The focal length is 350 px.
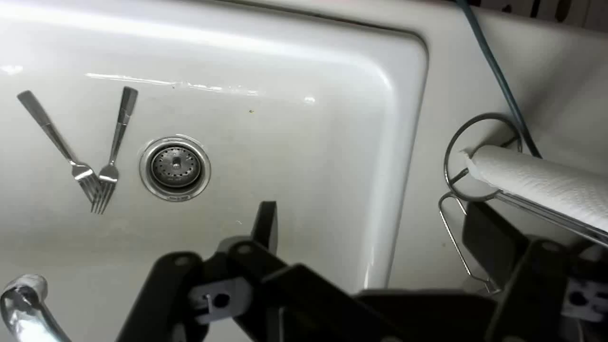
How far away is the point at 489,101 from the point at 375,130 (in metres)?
0.155

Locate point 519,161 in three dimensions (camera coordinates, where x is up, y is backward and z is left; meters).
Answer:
(0.014, -0.412, -0.251)

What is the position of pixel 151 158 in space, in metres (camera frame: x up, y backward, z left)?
(0.025, -0.584, 0.260)

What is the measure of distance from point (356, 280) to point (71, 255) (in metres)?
0.467

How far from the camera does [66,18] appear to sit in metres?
0.434

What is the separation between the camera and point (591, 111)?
0.498 metres

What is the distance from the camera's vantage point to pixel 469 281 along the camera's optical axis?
54.0 centimetres

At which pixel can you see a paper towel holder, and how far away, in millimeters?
[457, 177], 491 millimeters

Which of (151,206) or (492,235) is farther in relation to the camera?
(151,206)

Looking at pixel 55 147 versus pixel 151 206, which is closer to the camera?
pixel 55 147

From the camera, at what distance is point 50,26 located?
18.75 inches

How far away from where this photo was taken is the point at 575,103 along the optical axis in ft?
1.605

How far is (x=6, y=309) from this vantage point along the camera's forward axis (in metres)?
0.253

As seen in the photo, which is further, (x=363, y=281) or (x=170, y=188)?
(x=170, y=188)

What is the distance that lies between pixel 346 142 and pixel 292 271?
476mm

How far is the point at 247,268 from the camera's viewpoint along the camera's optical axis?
0.106 m

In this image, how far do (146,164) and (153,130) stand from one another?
2.31 inches

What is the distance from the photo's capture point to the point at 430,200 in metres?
0.495
